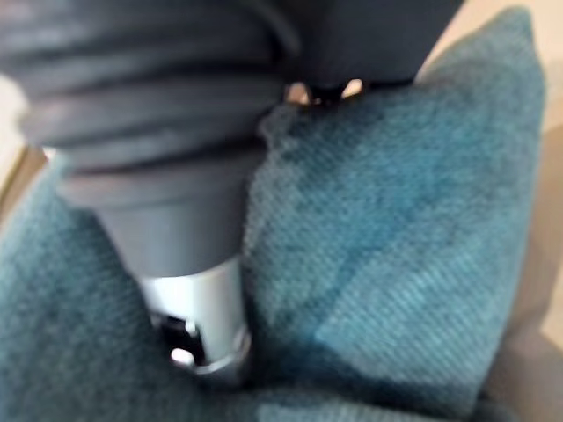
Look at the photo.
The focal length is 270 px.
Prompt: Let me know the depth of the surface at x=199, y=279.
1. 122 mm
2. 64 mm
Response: 2.

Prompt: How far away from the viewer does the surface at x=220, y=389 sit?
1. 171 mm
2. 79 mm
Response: 2.

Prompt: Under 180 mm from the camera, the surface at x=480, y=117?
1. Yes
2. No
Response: 1.

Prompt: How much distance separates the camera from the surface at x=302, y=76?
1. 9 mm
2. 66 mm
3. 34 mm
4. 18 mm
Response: 2.

